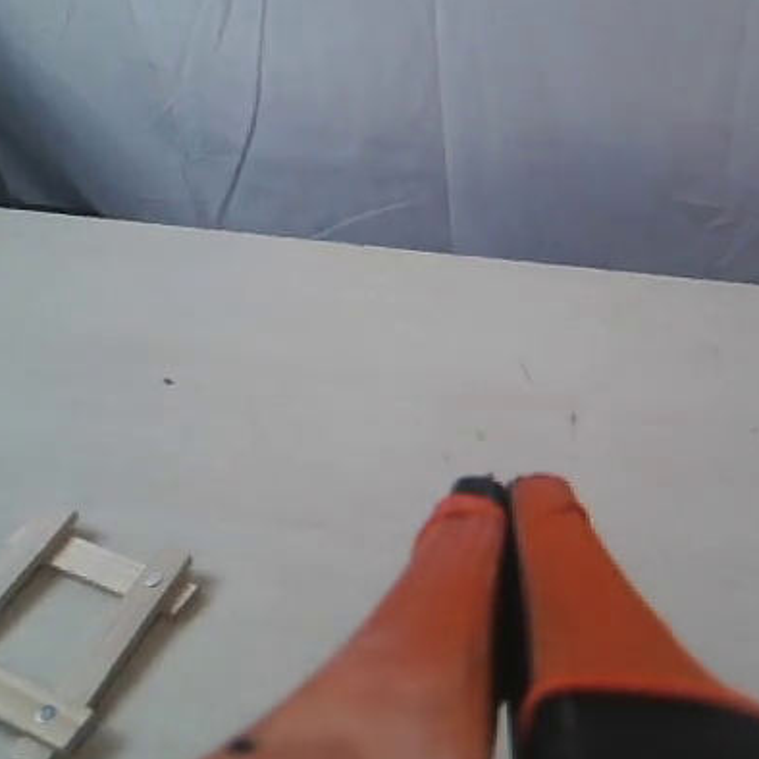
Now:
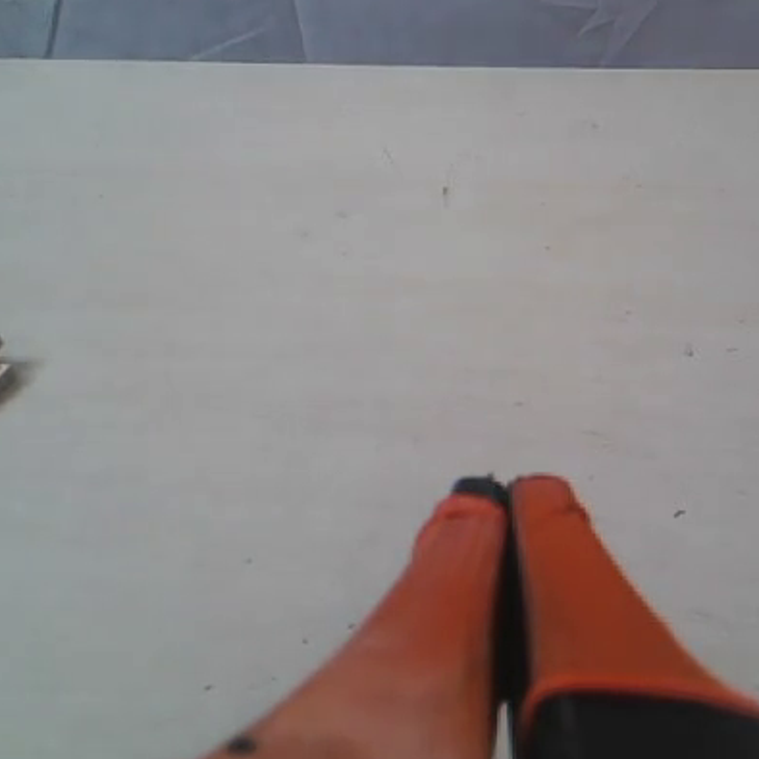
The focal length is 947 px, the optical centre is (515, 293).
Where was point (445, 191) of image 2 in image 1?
[574, 421]
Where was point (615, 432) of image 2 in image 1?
hidden
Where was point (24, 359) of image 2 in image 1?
[206, 574]
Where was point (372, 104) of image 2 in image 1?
[512, 310]
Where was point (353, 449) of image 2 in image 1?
hidden
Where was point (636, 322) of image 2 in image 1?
[744, 600]
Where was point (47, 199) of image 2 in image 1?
[228, 395]
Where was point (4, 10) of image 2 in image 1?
[193, 165]
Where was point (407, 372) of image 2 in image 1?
hidden
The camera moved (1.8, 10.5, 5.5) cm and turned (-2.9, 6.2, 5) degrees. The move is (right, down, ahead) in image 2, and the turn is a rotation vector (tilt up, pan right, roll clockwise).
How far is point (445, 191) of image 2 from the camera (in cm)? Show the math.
Same point in image 1: (574, 421)
Lens distortion: small
With the camera's turn undone = (574, 421) rotated by (2.9, -6.2, -5) degrees = (480, 371)
Shift in y = 371 − 191 = 180 px
Pixels from centre = 371 − 293 = 78 px
Depth = (focal length × move down − pixels from centre × move ahead) ÷ shift = (947 × 10.5 − 78 × 5.5) ÷ 180 = (9943.5 − 429) ÷ 180 = 9514.5 ÷ 180 = 52.9 cm
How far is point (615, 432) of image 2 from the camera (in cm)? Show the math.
Same point in image 1: hidden, so can't triangulate
Depth by eye ≈ 37.1 cm
